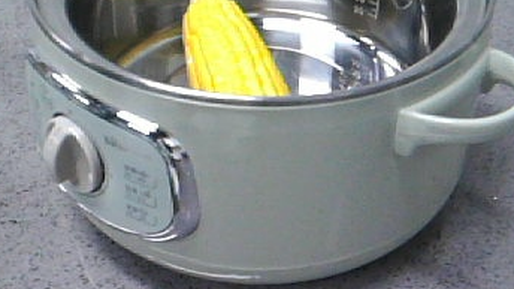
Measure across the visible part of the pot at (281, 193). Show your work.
True size ≈ 21.9 cm
Opposite edges: (37, 112), (488, 47)
Size in pixels = √((488 − 37)² + (112 − 47)²) = 456 px
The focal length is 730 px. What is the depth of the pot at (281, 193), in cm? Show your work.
Depth = focal length × true size ÷ size in pixels = 730 × 21.9 ÷ 456 = 35.1 cm
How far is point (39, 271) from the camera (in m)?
0.41
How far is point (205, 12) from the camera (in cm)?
43.9
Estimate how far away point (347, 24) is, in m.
0.48
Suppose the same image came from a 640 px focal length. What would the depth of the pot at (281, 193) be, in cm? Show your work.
Depth = focal length × true size ÷ size in pixels = 640 × 21.9 ÷ 456 = 30.7 cm
